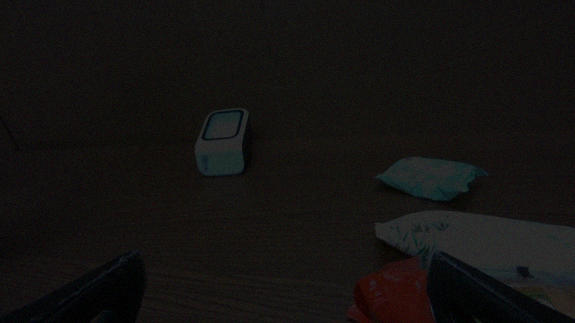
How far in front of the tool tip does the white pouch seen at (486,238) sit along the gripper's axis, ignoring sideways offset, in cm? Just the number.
13.8
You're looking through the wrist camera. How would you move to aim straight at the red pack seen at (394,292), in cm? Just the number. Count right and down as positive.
+8.1, +10.7
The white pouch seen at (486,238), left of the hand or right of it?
right
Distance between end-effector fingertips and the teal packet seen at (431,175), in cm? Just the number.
36.6
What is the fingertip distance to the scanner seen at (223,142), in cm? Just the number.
44.0
